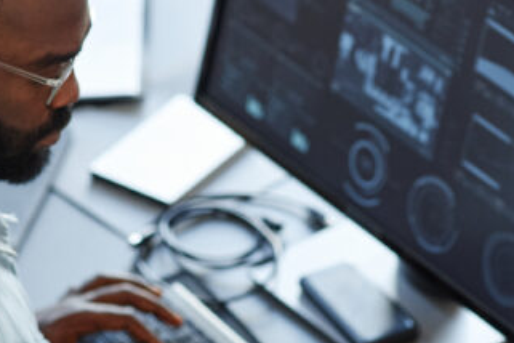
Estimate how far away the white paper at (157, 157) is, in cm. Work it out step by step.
Opposite edges: (90, 170), (244, 142)
Real size ≈ 17.3 cm
Size in pixels = √((244 - 90)² + (170 - 142)²) = 157 px
Focal length ≈ 2520 px
Depth = focal length × real size / size in pixels = 2520 × 17.3 / 157 = 277.7 cm
